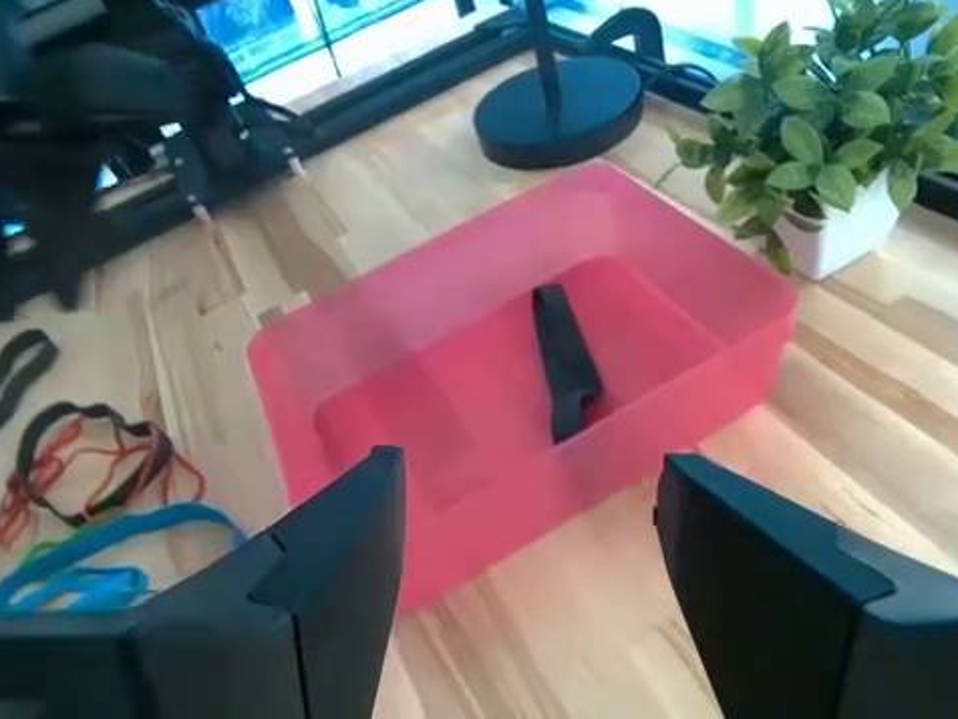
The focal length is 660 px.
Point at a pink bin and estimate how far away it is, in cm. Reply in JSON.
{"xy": [399, 365], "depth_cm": 43.9}
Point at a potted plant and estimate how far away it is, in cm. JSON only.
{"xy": [848, 113], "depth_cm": 29.1}
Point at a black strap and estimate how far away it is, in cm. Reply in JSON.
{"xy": [3, 379], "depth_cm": 55.2}
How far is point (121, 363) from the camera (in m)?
0.527
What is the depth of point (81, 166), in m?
0.293
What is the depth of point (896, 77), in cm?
29.7
